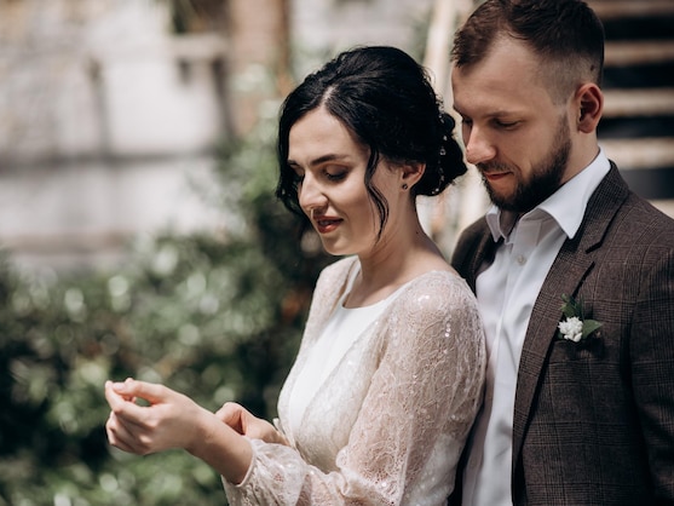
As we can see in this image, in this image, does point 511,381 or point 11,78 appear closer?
point 511,381

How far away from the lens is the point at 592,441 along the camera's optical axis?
1.95 m

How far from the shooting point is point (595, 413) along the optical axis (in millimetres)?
1948

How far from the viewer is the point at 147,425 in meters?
1.89

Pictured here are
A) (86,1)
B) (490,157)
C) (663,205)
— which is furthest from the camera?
(86,1)

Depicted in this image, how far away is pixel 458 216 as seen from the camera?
16.3 ft

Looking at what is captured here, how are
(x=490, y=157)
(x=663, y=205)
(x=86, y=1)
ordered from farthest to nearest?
1. (x=86, y=1)
2. (x=663, y=205)
3. (x=490, y=157)

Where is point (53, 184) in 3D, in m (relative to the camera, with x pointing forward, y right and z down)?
(7.15, -2.17, -0.52)

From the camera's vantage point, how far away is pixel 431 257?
2.33 meters

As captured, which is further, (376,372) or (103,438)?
(103,438)

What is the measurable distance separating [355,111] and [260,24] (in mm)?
4944

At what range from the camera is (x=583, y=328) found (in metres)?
1.95

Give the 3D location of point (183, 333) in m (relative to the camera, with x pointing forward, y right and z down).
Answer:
(5.55, -0.91, 0.48)

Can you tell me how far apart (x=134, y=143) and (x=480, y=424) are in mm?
5383

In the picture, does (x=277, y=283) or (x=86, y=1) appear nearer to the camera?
(x=277, y=283)

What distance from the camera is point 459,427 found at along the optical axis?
7.09 ft

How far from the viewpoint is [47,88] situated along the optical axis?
703 cm

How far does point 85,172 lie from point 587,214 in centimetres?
565

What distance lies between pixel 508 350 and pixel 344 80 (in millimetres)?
743

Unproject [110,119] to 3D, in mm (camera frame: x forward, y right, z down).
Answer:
(7084, -1716, -1014)

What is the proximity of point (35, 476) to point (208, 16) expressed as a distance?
11.6ft

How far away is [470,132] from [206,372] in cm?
372

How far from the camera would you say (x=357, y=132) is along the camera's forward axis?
2173 millimetres
